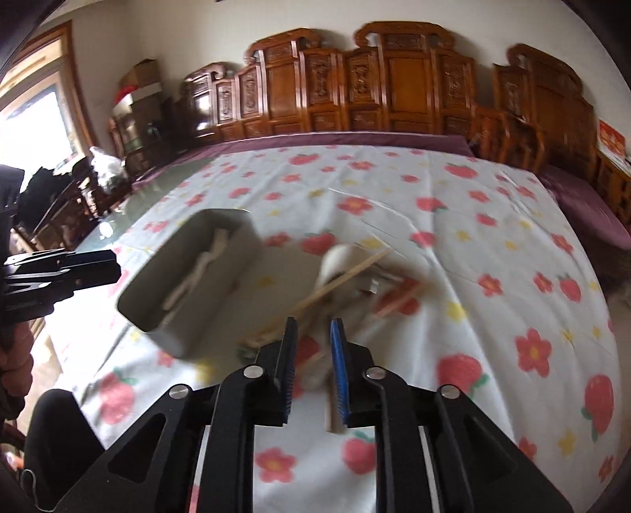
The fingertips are 9.1 cm off the table.
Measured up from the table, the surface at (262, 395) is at 13.0 cm.
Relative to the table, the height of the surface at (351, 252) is 2.8 cm.
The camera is 20.7 cm above the table.
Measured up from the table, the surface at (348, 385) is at 12.5 cm.
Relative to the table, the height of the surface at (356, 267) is 2.4 cm.
